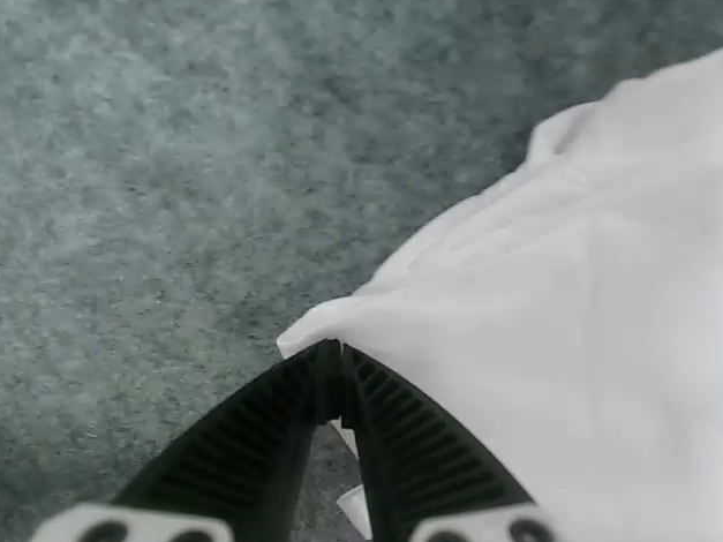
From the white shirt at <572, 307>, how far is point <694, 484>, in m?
Approx. 0.073 metres.
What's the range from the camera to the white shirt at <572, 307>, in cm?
Approx. 13.5 centimetres.
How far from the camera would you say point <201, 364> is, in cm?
Approx. 14.9 centimetres.
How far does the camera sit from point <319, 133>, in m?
Approx. 0.130 metres.
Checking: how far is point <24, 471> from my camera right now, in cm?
Approx. 15.7 centimetres.
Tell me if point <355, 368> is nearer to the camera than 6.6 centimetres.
No.
